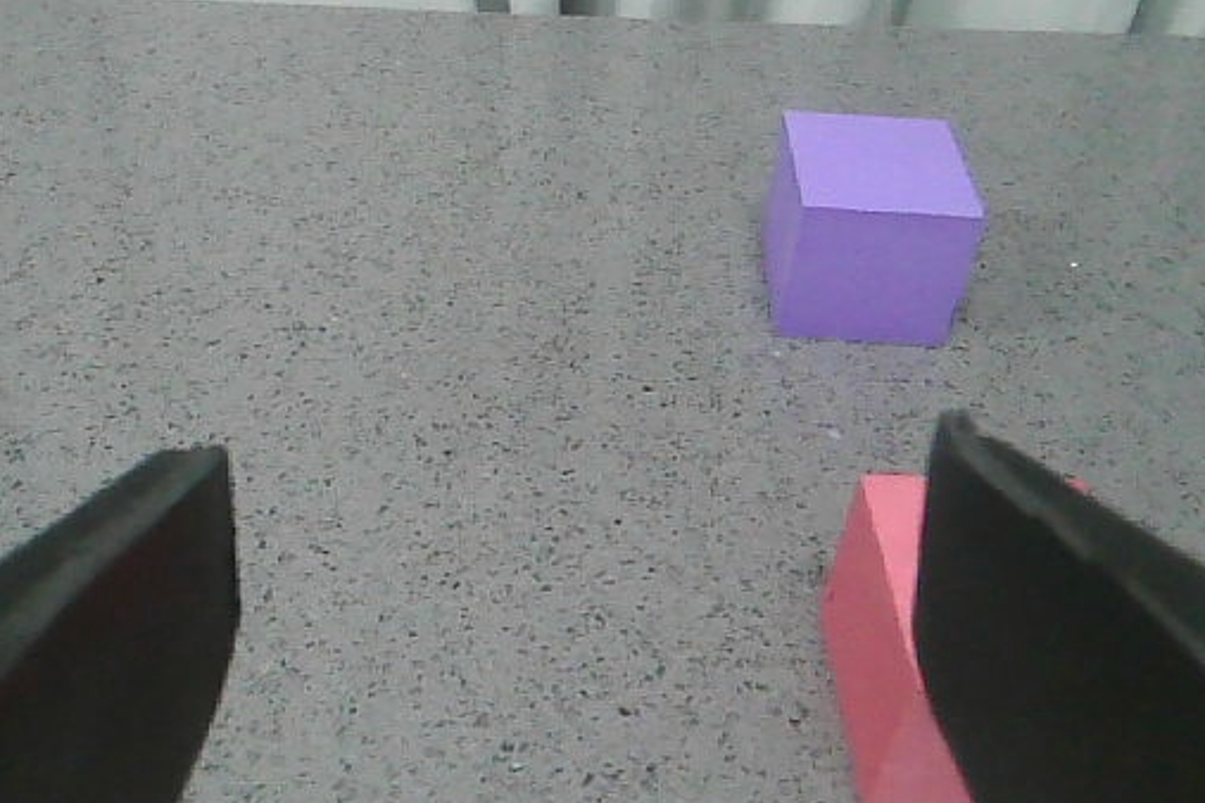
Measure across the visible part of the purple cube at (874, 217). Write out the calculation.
True size ≈ 8.2 cm
Opposite edges: (866, 339), (882, 117)
Size in pixels = √((882 − 866)² + (339 − 117)²) = 223 px
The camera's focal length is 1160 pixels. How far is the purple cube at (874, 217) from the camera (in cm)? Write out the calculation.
Distance = focal length × true size ÷ size in pixels = 1160 × 8.2 ÷ 223 = 42.7 cm
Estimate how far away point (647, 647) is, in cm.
32.1
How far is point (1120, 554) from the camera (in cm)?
8.2
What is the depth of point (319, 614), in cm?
32.5
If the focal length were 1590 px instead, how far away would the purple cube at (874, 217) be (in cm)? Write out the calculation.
Distance = focal length × true size ÷ size in pixels = 1590 × 8.2 ÷ 223 = 58.5 cm
